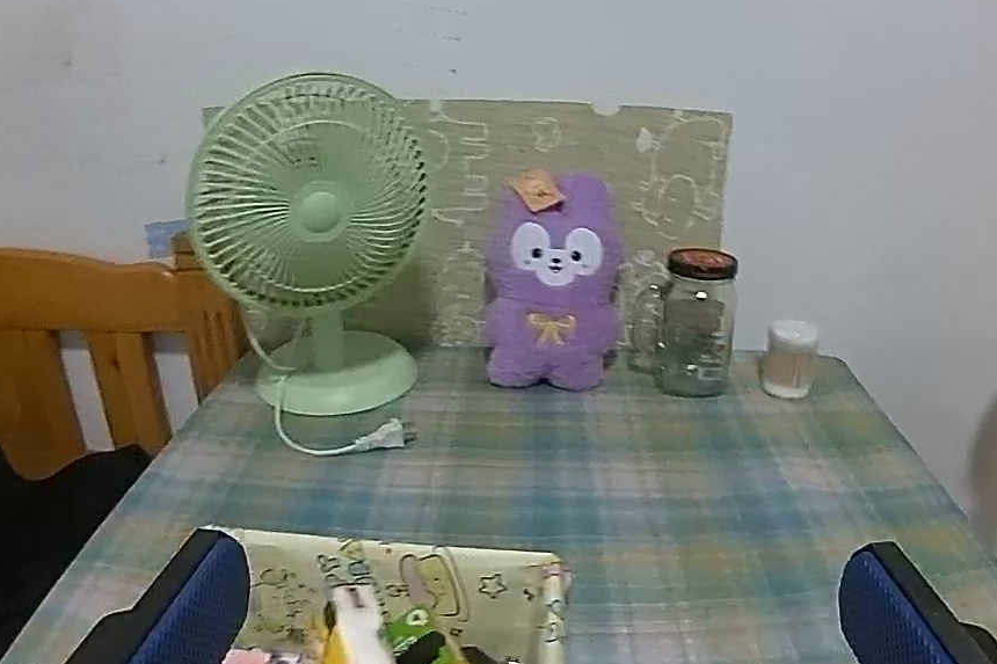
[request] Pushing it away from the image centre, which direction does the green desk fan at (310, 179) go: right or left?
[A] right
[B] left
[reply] B
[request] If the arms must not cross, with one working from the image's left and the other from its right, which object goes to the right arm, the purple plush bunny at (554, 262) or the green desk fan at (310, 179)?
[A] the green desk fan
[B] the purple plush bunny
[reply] B
